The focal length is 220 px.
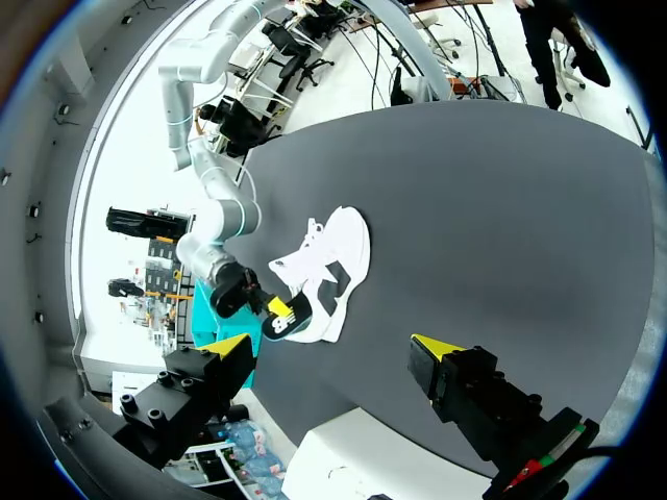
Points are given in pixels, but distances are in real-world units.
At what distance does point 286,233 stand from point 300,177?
18.3 cm

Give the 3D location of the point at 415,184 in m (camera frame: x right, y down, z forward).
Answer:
(0.160, -0.135, 0.384)

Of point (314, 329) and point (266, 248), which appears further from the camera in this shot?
point (266, 248)

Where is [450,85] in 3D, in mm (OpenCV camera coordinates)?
(535, -762, 655)

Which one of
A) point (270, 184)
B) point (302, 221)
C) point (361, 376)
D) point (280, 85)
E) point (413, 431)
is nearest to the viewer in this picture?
point (413, 431)

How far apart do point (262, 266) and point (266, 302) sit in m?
0.352

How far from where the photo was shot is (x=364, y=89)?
66.58 inches

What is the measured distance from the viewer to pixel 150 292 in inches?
84.36

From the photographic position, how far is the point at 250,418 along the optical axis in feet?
6.888

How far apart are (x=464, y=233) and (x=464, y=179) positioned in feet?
0.322

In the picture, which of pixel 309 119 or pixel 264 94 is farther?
pixel 264 94

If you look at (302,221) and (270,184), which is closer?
(302,221)

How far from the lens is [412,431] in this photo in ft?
0.948

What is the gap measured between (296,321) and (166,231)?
2.523 m

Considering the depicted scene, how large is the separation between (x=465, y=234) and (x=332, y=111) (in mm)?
2201

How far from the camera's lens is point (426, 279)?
0.344 m

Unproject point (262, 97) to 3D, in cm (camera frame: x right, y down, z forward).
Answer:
(-96.6, -220.5, 237.5)

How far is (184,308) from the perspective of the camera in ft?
9.880

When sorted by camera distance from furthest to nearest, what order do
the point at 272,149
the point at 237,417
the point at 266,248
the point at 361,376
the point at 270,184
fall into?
the point at 237,417, the point at 272,149, the point at 270,184, the point at 266,248, the point at 361,376

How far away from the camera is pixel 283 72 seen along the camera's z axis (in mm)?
2142

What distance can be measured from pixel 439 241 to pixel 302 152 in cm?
54.4

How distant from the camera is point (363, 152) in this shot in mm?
490

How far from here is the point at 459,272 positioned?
30.7 cm
